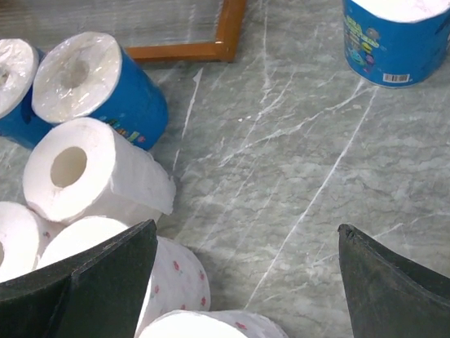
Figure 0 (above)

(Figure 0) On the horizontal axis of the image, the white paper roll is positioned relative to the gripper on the left.
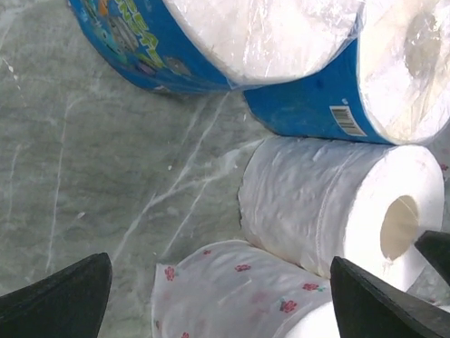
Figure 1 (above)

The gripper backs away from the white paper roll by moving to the left.
